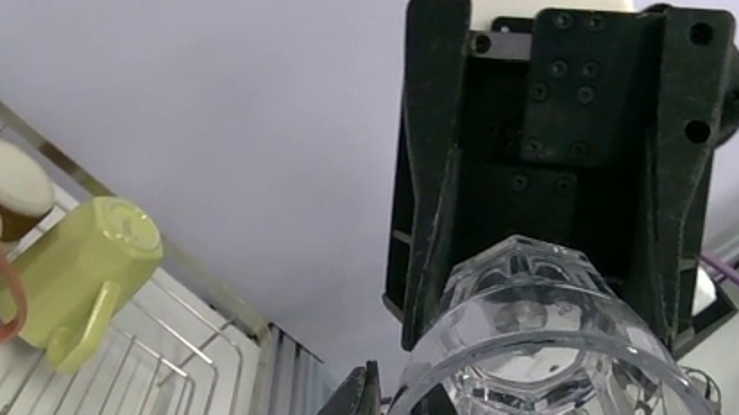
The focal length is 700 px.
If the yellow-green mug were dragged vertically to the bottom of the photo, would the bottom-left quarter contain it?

yes

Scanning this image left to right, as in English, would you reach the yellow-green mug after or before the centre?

before

